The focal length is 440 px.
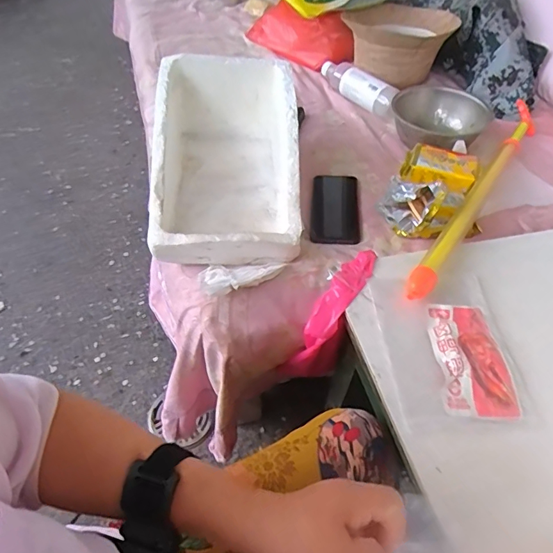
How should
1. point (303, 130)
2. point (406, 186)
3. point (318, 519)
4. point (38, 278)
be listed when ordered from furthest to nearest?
point (38, 278) → point (303, 130) → point (406, 186) → point (318, 519)

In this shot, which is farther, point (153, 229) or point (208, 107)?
point (208, 107)

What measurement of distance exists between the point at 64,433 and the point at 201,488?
107 mm

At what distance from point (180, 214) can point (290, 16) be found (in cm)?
69.9

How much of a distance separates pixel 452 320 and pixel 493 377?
0.075m

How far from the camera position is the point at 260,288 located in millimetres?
608

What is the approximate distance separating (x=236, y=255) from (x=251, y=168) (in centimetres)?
21.4

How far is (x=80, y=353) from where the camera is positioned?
3.300 ft

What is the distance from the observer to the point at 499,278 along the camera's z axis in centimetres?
57.5

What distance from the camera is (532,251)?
1.993 feet

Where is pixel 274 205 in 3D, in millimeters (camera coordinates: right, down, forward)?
(-4, -114, 713)

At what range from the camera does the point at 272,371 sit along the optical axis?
69.5cm

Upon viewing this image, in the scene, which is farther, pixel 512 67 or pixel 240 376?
pixel 512 67

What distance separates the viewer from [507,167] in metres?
0.762

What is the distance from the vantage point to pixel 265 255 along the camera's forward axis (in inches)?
24.81

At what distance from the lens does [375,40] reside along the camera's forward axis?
91.6cm

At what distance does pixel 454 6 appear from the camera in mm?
1028

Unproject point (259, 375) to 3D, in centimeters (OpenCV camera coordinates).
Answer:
(-2.7, 15.3, 68.2)

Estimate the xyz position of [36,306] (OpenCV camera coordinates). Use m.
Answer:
(-0.598, 0.076, 1.084)

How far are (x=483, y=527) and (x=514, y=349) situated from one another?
0.661 ft

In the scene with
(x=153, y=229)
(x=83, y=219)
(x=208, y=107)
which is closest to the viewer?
(x=153, y=229)

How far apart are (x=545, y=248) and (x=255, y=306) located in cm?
40.5

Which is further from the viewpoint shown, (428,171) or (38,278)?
(38,278)
